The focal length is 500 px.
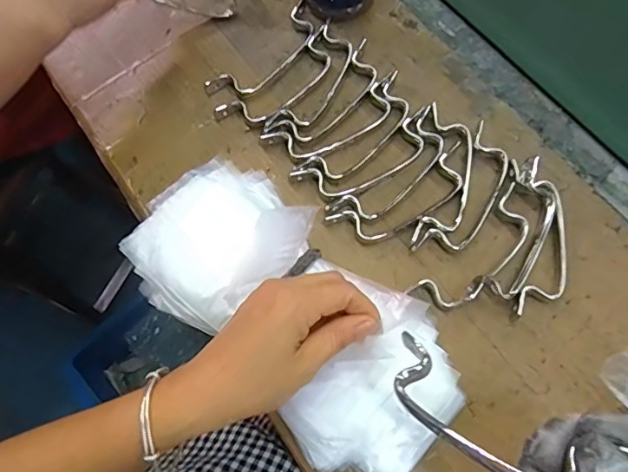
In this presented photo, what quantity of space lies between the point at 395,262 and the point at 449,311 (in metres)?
0.056

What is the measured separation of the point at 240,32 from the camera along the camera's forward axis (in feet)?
1.602

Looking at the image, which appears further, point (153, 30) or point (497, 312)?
point (153, 30)

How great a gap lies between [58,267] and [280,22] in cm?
101.5

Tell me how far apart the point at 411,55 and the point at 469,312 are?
24.4cm

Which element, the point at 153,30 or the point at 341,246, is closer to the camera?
the point at 341,246

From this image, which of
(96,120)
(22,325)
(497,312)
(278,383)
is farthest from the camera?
(22,325)

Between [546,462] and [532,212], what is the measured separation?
0.760 ft

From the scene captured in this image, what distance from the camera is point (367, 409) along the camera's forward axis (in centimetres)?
34.5

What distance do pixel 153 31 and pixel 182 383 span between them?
0.358 metres

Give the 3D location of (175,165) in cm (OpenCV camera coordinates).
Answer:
(-12.3, -6.3, 44.6)

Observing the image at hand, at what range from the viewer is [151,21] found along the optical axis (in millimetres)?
495

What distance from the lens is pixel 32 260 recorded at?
1232mm

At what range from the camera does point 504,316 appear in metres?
0.381

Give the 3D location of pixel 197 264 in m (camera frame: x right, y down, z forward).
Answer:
(-0.088, 0.021, 0.379)

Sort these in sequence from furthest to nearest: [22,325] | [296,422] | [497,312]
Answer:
[22,325]
[497,312]
[296,422]

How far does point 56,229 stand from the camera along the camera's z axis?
124.1cm

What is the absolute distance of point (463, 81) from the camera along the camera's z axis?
0.452 metres

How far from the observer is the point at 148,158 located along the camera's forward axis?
45.3 centimetres

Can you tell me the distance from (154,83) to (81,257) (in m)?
0.914

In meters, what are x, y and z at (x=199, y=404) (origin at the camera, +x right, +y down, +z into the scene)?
(-0.066, 0.097, 0.289)

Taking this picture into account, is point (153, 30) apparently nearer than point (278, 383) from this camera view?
No

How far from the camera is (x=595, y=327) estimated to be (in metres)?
0.373
